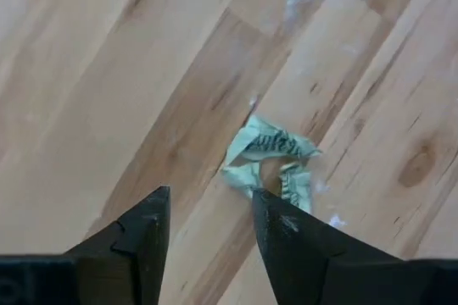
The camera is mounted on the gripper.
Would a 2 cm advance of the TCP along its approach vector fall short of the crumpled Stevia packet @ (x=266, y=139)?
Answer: Yes.
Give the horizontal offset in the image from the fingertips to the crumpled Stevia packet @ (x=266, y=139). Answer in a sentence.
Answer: It's 3.0 cm right.
